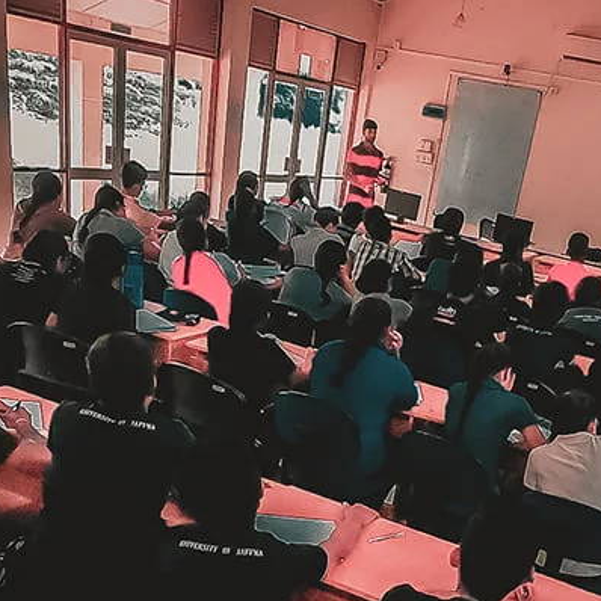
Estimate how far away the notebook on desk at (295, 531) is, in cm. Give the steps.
Endpoints: (255, 527), (332, 533)
True size ≈ 22.8 cm
Size in pixels = √((332 - 255)² + (533 - 527)²) = 77 px
Focal length ≈ 740 px
Depth = focal length · true size / size in pixels = 740 · 22.8 / 77 = 219.1 cm
